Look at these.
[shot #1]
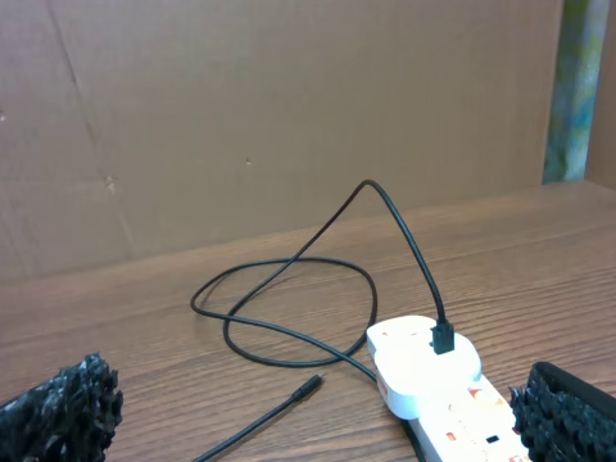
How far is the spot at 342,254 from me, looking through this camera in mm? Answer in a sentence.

From the lens, the spot at 342,254 is about 540 mm away.

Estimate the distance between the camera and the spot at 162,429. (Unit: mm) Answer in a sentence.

The distance between the lens and the spot at 162,429 is 326 mm.

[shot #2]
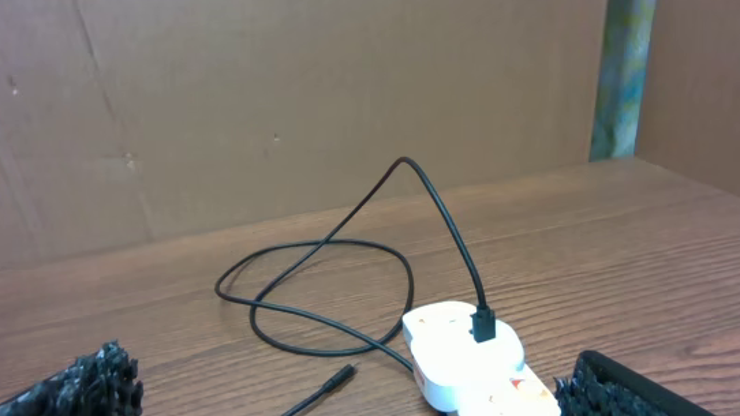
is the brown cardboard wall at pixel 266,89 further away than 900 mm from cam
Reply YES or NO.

NO

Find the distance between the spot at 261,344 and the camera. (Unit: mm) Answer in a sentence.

From where the picture was taken, the spot at 261,344 is about 384 mm away.

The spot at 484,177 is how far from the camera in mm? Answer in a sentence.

The spot at 484,177 lies at roughly 665 mm from the camera.

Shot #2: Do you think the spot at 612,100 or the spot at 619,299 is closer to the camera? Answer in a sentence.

Looking at the spot at 612,100 and the spot at 619,299, what sits nearer the lens is the spot at 619,299.

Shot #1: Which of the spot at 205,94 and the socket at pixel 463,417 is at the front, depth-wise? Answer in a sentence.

Between the socket at pixel 463,417 and the spot at 205,94, the nearer to the camera turns out to be the socket at pixel 463,417.

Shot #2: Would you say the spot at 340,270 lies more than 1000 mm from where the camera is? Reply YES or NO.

NO

